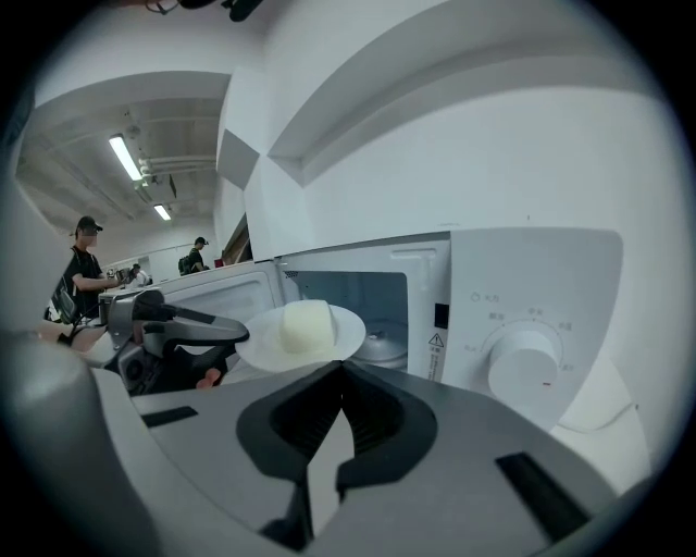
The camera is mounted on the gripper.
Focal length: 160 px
Input: The surface at x=470, y=380 from the surface at x=393, y=322, distance? (Unit: centimeters)
Output: approx. 29.8 centimeters
Input: Depth of the surface at x=393, y=322 from the viewer? (Unit: centimeters)
Output: approx. 38.1 centimeters
Input: Has the surface at x=485, y=332 got more than 4 centimeters of space between it and the camera?
Output: yes
